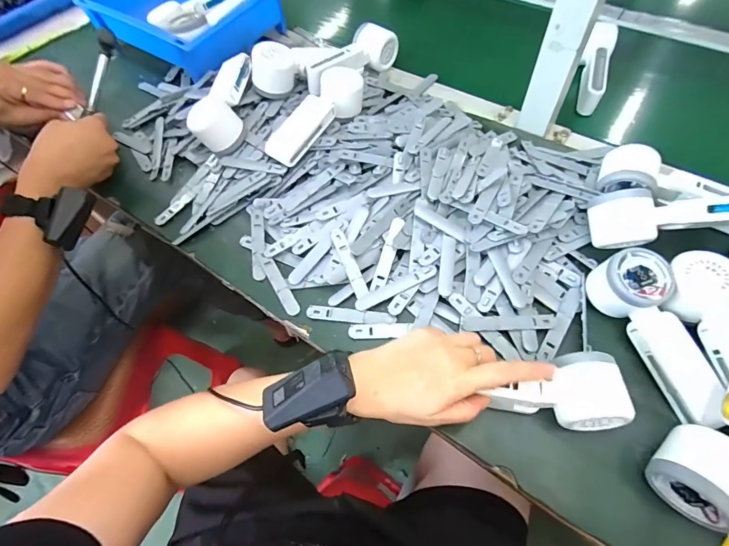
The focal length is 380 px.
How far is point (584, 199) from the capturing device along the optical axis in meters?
0.436

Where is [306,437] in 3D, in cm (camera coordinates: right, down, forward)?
(-15.7, 44.6, 102.6)

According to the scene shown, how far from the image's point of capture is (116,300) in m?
0.598

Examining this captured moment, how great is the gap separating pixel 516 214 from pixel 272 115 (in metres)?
0.365

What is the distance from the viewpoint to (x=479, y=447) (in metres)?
0.346

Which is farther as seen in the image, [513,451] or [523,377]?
[513,451]

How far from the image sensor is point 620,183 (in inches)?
17.25

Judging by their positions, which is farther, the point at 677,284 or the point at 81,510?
the point at 677,284

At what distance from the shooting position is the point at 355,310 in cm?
41.0

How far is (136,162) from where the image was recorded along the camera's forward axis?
55.8 cm

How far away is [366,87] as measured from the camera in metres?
0.583

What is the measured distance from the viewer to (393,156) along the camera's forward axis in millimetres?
480

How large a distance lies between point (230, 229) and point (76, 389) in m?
0.388

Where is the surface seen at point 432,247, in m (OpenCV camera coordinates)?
(0.076, -0.028, 0.423)

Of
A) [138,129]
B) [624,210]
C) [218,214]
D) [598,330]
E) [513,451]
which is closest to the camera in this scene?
[513,451]

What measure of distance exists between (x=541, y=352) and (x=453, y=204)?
0.183 metres

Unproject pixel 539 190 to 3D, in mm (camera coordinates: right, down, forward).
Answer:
(212, -99, 458)

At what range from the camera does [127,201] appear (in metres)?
0.525

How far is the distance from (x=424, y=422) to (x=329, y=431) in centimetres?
80.3

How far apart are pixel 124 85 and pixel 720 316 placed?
2.981 feet

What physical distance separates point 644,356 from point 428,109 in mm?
399

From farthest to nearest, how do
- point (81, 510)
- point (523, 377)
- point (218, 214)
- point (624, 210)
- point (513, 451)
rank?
point (624, 210) > point (218, 214) > point (513, 451) > point (523, 377) > point (81, 510)

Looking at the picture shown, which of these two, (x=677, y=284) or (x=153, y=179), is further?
(x=153, y=179)
